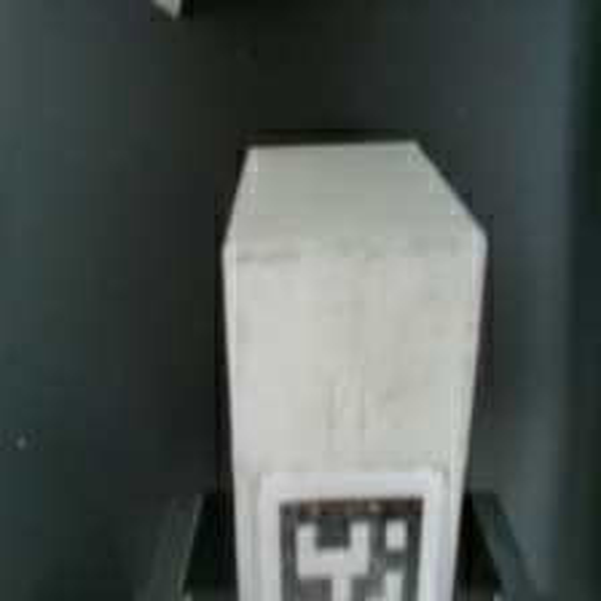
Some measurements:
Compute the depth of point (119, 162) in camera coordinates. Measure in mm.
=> 84 mm from the camera.
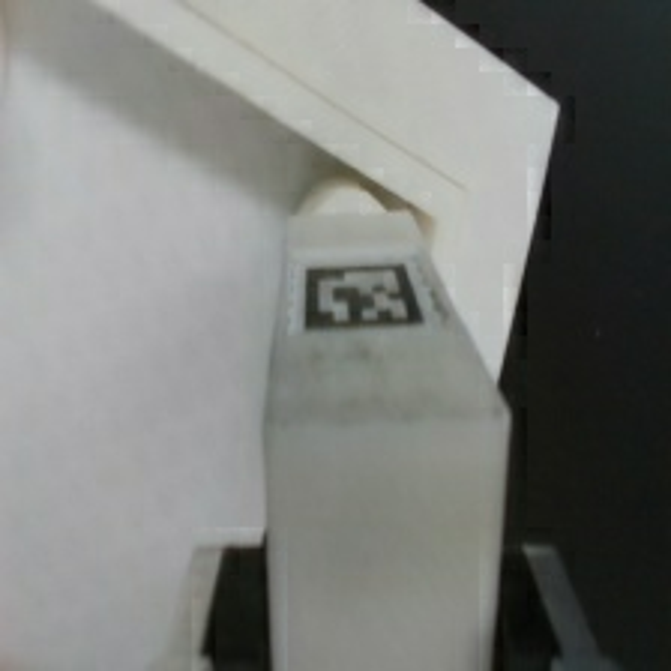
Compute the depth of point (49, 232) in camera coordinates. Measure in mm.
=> 140 mm from the camera.
